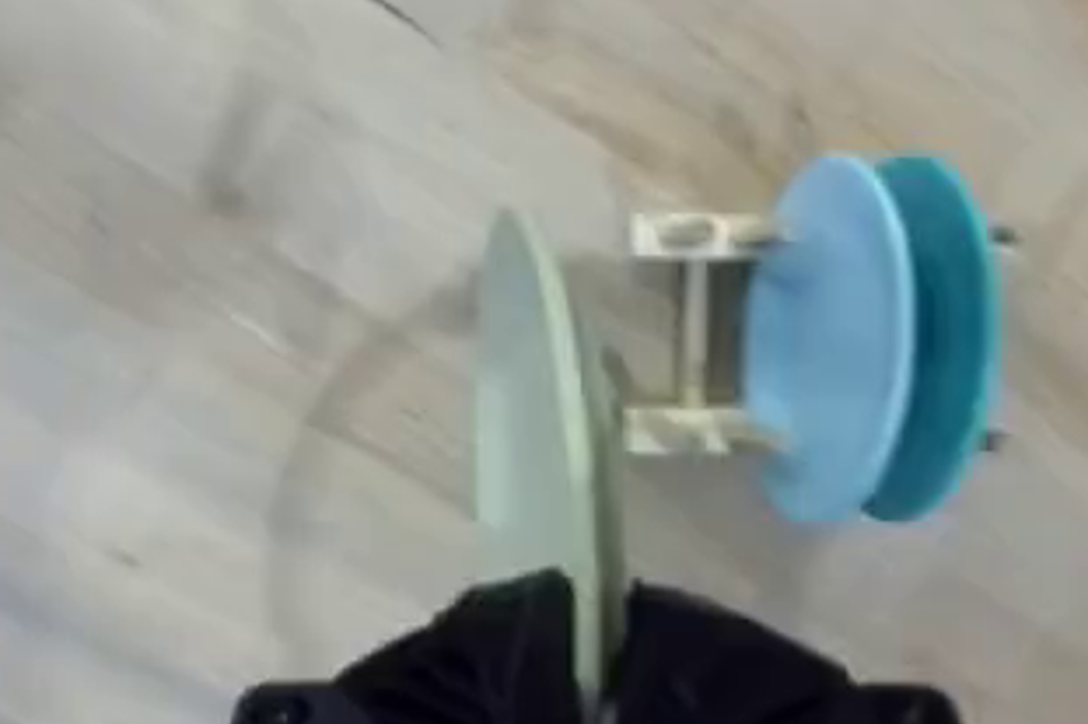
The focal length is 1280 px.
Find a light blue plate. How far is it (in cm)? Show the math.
Position in the image: (834, 292)
Opposite edges: (830, 159), (830, 519)
Apparent span = 519 - 159 = 360 px
Physical span ~ 10.8 cm
Distance = focal length * physical span / apparent span = 1280 * 10.8 / 360 = 38.4 cm
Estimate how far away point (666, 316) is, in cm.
45.5
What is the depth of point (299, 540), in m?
0.455
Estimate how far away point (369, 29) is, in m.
0.429
